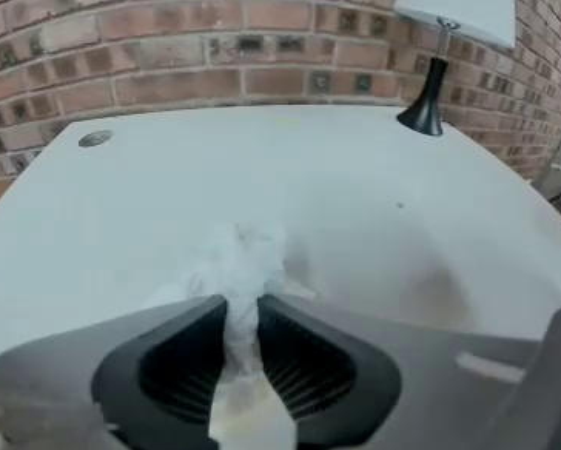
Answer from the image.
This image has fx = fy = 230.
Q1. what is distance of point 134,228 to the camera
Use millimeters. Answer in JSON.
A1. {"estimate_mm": 181}

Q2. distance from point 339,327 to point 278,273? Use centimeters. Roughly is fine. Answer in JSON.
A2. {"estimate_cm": 6}

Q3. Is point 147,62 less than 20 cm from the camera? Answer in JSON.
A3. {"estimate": false}

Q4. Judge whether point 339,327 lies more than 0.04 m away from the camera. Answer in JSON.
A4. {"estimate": true}

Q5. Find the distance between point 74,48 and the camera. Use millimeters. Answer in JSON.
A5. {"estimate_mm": 223}

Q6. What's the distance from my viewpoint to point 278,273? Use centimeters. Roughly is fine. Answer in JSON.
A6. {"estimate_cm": 14}

